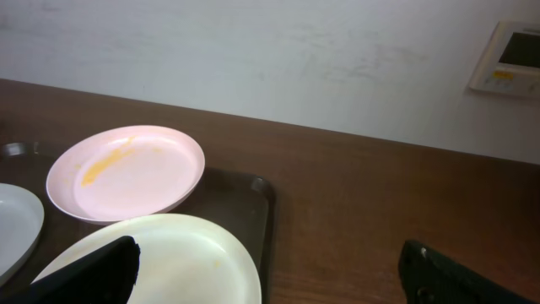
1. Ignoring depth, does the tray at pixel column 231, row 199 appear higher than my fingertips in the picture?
yes
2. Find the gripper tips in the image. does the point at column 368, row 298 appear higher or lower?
lower
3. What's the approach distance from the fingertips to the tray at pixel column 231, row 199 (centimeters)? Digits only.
23.9
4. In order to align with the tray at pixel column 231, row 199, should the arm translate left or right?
left
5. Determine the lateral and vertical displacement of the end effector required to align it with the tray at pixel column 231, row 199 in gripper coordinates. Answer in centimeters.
left: 5.0; down: 14.3
